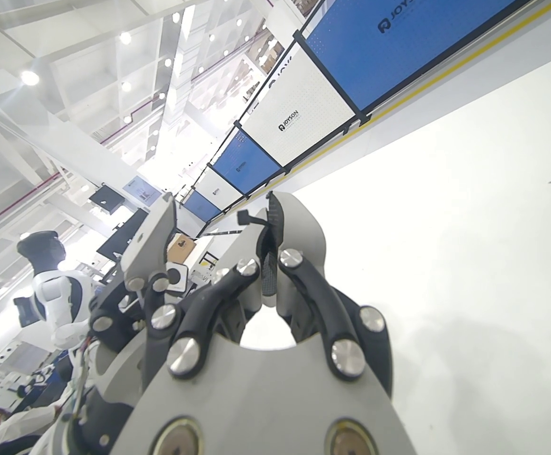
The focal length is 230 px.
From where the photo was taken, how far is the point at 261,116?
2.593 meters

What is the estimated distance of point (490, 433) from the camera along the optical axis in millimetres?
150

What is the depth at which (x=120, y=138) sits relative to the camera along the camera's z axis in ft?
22.308

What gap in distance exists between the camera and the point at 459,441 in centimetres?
15.8

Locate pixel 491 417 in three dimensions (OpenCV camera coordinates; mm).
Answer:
(145, 127, 153)

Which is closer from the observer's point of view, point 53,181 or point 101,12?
point 101,12

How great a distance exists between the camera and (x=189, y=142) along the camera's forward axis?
7310 millimetres

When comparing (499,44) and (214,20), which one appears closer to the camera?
(499,44)

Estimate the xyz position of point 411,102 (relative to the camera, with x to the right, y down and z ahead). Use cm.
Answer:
(113.5, -103.9, 169.3)

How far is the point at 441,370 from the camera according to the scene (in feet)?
0.613

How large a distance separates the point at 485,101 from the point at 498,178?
17.2 centimetres

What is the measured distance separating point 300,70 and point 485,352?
2.534m

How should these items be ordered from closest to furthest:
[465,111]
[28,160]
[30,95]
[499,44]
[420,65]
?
[465,111], [499,44], [420,65], [30,95], [28,160]

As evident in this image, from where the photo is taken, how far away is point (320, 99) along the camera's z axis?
7.213ft

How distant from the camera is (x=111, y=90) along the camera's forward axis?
5798 mm

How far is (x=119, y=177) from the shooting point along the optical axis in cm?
474.3

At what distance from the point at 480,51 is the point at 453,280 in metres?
2.172

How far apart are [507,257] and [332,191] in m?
0.348

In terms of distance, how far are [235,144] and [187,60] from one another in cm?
601.4

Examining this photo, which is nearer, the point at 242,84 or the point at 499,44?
the point at 499,44

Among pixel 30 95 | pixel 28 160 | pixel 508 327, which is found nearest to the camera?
pixel 508 327

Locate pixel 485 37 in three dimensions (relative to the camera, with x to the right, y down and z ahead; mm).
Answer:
(1534, -1392, 1444)

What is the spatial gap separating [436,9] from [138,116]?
835.0 cm
